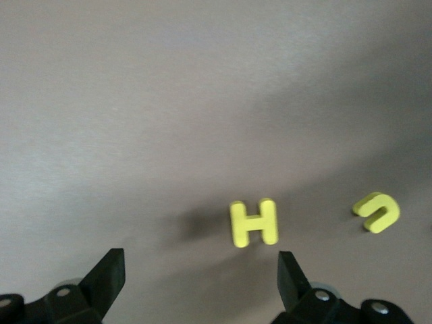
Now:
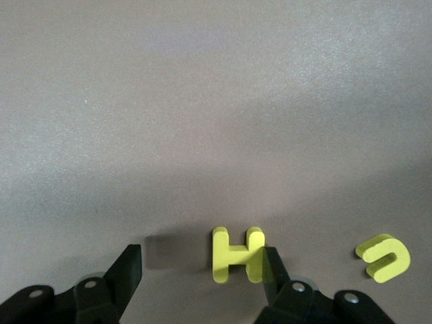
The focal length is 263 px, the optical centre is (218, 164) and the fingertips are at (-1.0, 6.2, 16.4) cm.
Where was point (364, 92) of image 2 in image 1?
[343, 75]
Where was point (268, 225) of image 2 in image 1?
[278, 195]
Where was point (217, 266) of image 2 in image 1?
[236, 233]
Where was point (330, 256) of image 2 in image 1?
[331, 216]
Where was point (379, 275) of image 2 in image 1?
[374, 227]
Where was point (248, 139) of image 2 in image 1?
[252, 125]
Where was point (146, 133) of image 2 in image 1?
[167, 129]
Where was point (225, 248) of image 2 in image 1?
[241, 218]
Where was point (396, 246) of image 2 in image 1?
[386, 200]
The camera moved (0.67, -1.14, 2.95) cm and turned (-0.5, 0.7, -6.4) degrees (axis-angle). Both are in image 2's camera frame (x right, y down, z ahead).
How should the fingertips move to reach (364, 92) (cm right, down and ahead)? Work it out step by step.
In image 1: (343, 75)
Lens distortion: small
Corrected for the turn = (343, 75) rotated by (0.5, -0.7, 6.4) degrees = (349, 87)
Shift in x = 349 − 364 = -15 px
Pixels from centre = 349 − 218 = 131 px
Depth = (focal length × move right − pixels from centre × move ahead) / shift = (263 × 0.67 − 131 × 2.95) / (-15) = (176.21 − 386.45) / (-15) = -210.24 / (-15) = 14.0 cm
Right of the camera = (x − centre x) × depth / focal length = (364 − 218) × 14.0 / 263 = 7.8 cm
Down from the camera = (y − centre y) × depth / focal length = (92 − 164) × 14.0 / 263 = -3.8 cm
From the fingertips = (right, down, depth) − fingertips = (7.8, -3.8, 14.0) − (-1.0, 6.2, 16.4) = (8.8, -10.0, -2.4) cm
Between the fingers? no
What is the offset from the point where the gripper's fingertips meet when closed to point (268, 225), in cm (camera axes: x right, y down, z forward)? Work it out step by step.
In image 1: (278, 195)
Lens distortion: small
Corrected for the turn = (278, 195) rotated by (0.5, -0.7, 6.4) degrees = (271, 199)
Shift in y = 199 − 225 = -26 px
Pixels from centre = 199 − 164 = 35 px
Depth = (focal length × move down − pixels from centre × move ahead) / shift = (263 × (-1.14) − 35 × 2.95) / (-26) = (-299.82 − 103.25) / (-26) = -403.07 / (-26) = 15.5 cm
Right of the camera = (x − centre x) × depth / focal length = (268 − 218) × 15.5 / 263 = 2.9 cm
Down from the camera = (y − centre y) × depth / focal length = (225 − 164) × 15.5 / 263 = 3.6 cm
From the fingertips = (right, down, depth) − fingertips = (2.9, 3.6, 15.5) − (-1.0, 6.2, 16.4) = (3.9, -2.6, -0.9) cm
Between the fingers? no
